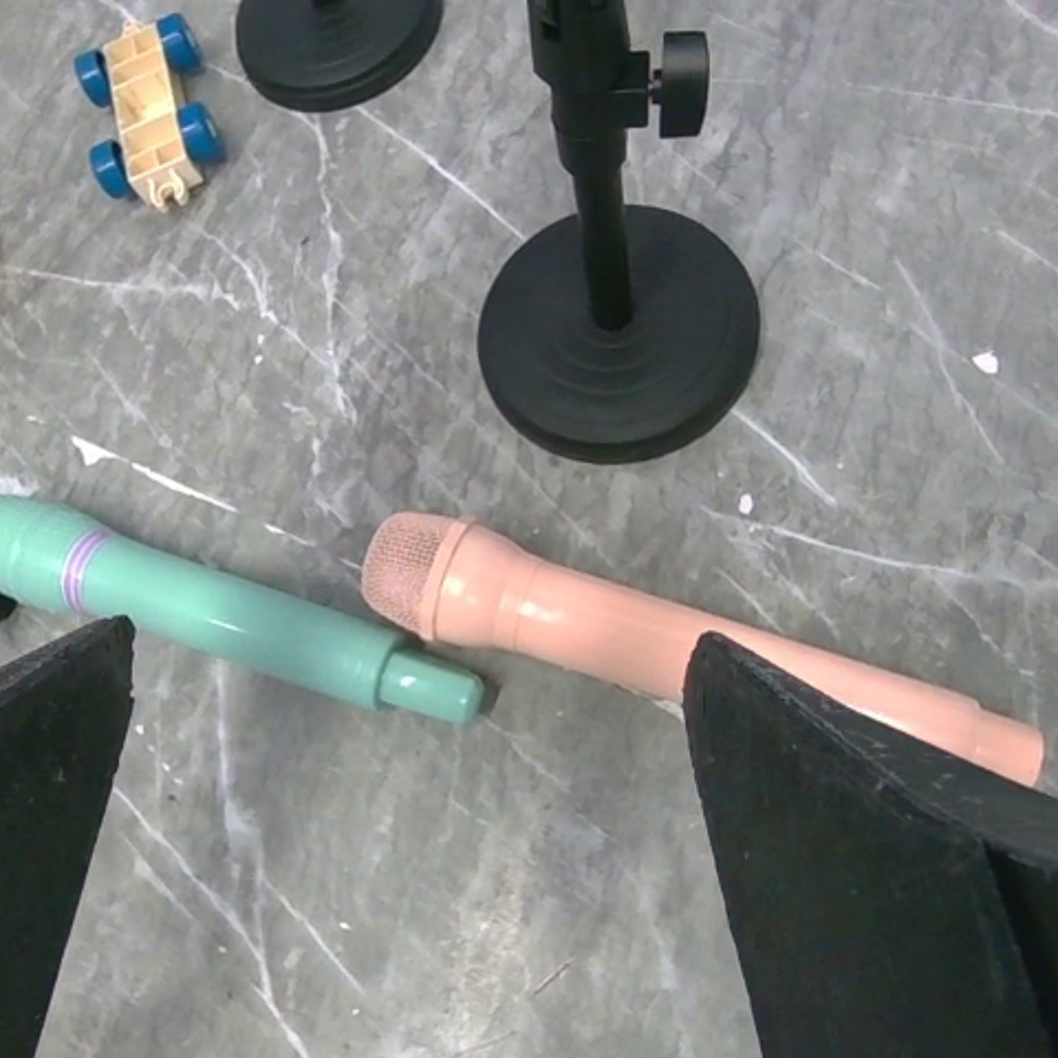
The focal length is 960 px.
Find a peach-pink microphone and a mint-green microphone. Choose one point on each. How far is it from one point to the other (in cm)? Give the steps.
Peach-pink microphone: pixel (457, 583), depth ≈ 34.0 cm
Mint-green microphone: pixel (36, 549), depth ≈ 39.1 cm
Difference in the image plane ≈ 17.3 cm
Depth difference = 39.1 - 34.0 = 5.1 cm
Straight-line distance = √(difference in the image plane² + depth difference²) = √(17.3² + 5.1²) = 18.0 cm
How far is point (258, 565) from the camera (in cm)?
41.0
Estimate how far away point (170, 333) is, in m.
0.460
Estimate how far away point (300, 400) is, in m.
0.430
